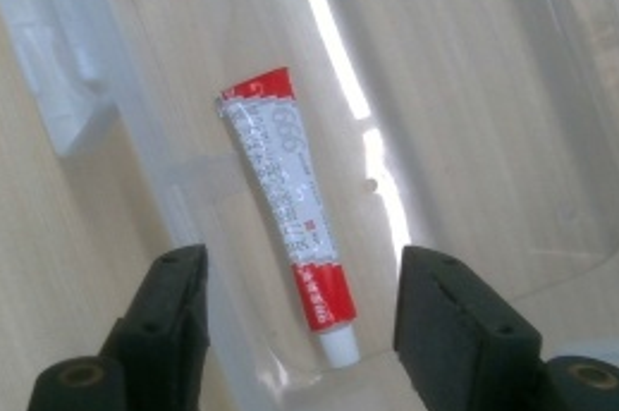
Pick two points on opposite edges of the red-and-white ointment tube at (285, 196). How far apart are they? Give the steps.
True size ~ 13.6 cm
Edge pixels: (250, 79), (337, 367)
Size in the image = sqrt((337 - 250)**2 + (367 - 79)**2) = 301 px
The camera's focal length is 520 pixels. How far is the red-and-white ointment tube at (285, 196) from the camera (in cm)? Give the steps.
Depth = focal length * true size / size in the image = 520 * 13.6 / 301 = 23.5 cm
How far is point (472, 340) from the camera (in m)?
0.074
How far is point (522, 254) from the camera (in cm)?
23.9
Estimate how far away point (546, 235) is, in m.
0.239
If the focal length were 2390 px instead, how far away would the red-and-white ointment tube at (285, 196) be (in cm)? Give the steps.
Depth = focal length * true size / size in the image = 2390 * 13.6 / 301 = 108.0 cm
